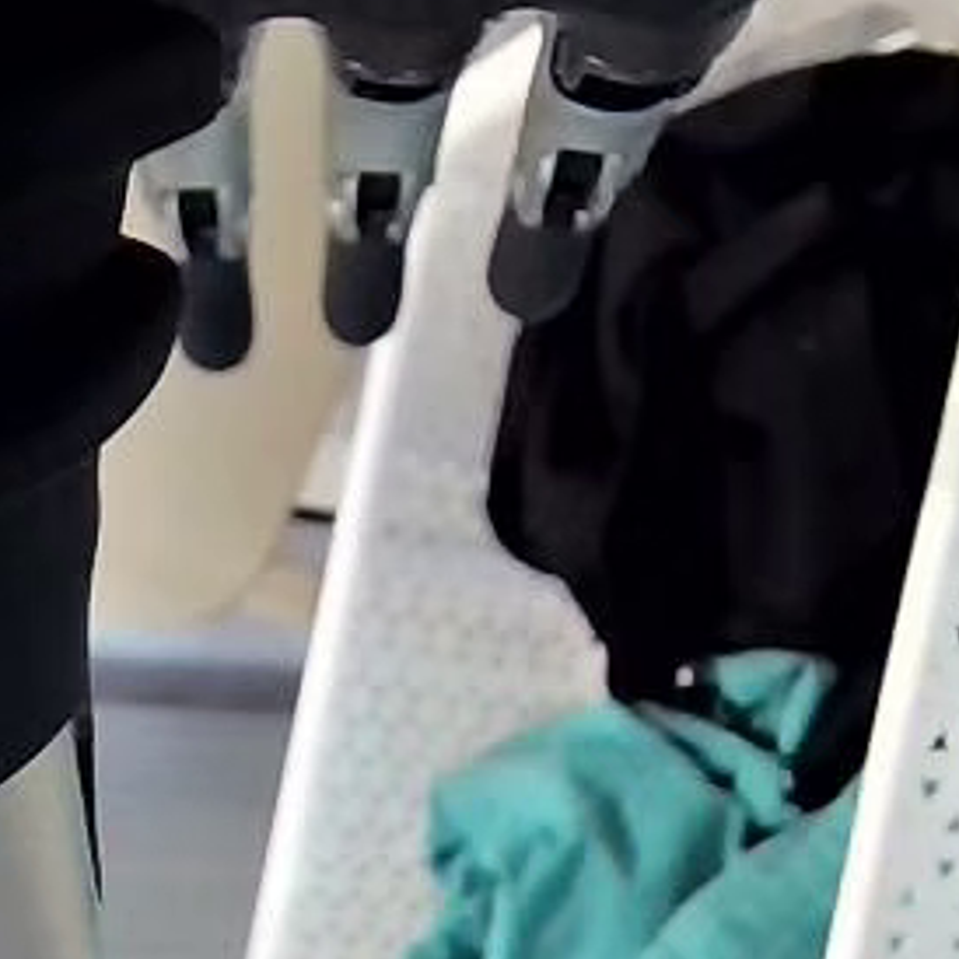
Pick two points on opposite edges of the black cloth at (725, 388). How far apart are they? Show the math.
Real span: about 17.5 cm
Edges: (655, 696), (798, 72)
Span in pixels = sqrt((798 - 655)^2 + (696 - 72)^2) = 640 px
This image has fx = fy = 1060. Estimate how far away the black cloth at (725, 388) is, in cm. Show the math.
Distance = focal length * real span / span in pixels = 1060 * 17.5 / 640 = 29.0 cm
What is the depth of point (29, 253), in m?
0.054
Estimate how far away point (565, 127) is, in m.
0.129
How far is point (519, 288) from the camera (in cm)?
18.1
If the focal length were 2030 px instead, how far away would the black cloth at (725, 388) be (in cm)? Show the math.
Distance = focal length * real span / span in pixels = 2030 * 17.5 / 640 = 55.5 cm
